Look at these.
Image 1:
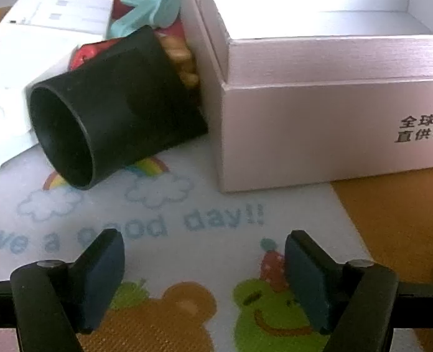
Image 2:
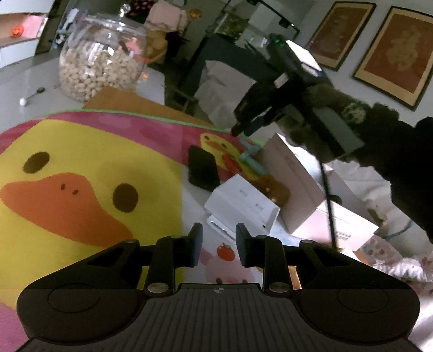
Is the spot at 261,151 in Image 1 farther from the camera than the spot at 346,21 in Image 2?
No
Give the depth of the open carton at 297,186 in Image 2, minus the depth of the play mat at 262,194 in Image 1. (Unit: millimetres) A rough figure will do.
73 millimeters
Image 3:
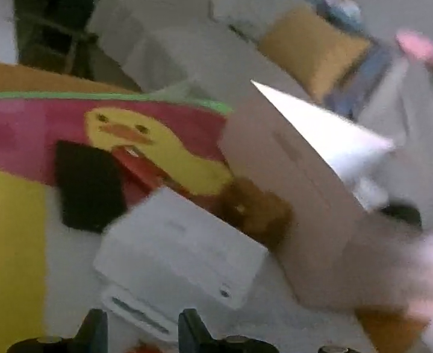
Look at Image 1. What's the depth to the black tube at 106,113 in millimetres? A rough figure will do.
182 millimeters
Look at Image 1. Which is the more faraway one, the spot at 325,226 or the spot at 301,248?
The spot at 325,226
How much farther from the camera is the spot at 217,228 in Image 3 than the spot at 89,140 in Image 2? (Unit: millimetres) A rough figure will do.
56 millimeters
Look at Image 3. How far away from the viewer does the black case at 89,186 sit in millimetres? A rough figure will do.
261 millimeters
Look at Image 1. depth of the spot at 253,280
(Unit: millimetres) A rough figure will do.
166 millimeters
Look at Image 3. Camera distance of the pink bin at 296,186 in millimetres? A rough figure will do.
297 millimeters
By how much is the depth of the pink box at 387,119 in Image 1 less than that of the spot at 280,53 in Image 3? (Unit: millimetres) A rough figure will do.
1393 millimeters
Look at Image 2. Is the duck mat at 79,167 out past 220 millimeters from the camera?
No
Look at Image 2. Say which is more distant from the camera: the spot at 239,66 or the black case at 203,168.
The spot at 239,66
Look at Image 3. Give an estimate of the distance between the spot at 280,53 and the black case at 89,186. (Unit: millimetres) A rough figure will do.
1432 millimeters
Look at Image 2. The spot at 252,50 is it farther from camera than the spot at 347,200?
Yes
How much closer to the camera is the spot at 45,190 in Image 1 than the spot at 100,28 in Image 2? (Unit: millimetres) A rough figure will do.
185 millimeters
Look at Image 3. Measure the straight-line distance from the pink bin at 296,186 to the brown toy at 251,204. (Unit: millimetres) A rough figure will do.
33 millimeters
